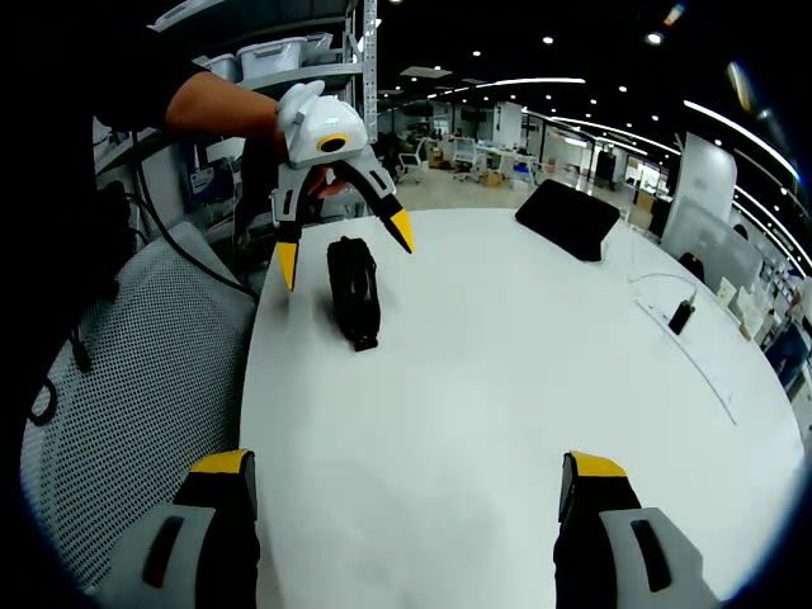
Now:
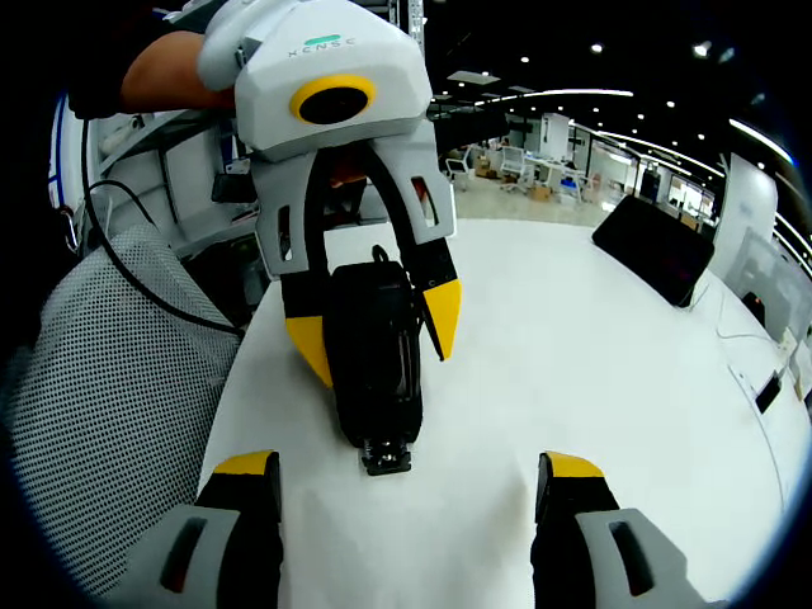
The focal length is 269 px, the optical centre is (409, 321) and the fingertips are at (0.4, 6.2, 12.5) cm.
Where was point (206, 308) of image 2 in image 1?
[231, 277]
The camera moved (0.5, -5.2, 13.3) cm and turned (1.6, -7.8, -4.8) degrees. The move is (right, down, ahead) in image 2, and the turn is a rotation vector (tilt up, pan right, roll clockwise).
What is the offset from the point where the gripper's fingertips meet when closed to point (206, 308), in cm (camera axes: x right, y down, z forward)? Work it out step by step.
Match in image 1: (231, 277)
Lens distortion: too large to triangulate
Depth ≈ 20.8 cm
Right of the camera ≈ -19.8 cm
Down from the camera ≈ -1.3 cm
Offset = (right, down, depth) − fingertips = (-19.8, -1.3, 20.8) − (0.4, 6.2, 12.5) = (-20.2, -7.5, 8.3) cm
Between the fingers? no
